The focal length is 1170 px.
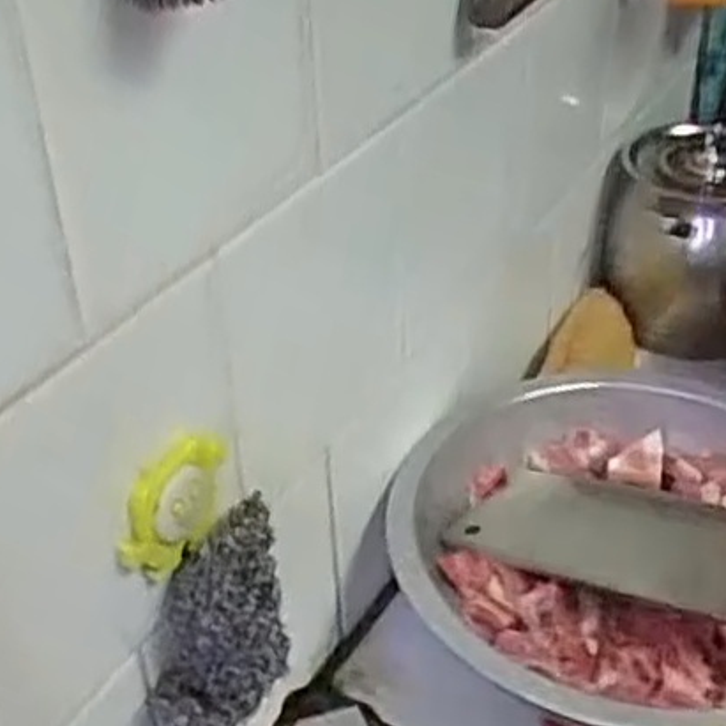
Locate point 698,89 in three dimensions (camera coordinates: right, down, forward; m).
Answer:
(0.358, -0.292, 1.238)

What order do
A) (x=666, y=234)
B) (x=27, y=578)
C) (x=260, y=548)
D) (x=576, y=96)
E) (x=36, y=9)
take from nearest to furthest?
(x=36, y=9)
(x=27, y=578)
(x=260, y=548)
(x=666, y=234)
(x=576, y=96)

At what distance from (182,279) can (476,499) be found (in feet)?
1.080

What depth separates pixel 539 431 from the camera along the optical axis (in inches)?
30.24

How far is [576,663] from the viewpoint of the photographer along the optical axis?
63.7 cm

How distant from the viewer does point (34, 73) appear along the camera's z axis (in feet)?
1.182

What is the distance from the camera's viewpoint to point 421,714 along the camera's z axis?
2.114 ft

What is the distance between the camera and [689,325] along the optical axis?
95.1 cm

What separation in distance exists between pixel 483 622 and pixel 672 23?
650 mm

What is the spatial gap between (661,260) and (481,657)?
1.410ft

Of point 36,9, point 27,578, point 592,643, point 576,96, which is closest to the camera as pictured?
point 36,9

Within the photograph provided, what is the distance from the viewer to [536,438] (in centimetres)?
77.1

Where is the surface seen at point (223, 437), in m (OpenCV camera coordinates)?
(-0.060, 0.032, 0.505)

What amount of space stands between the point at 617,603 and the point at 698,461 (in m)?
0.148

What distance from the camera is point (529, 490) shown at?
0.744m

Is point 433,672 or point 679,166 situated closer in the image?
point 433,672

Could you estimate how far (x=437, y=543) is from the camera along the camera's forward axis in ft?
2.304

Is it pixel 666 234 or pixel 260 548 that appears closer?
pixel 260 548

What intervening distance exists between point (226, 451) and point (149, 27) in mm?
188

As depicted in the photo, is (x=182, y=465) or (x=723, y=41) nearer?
(x=182, y=465)

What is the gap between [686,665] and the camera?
0.620 m

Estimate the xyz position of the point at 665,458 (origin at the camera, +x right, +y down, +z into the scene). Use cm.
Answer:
(19.6, 6.2, 75.0)
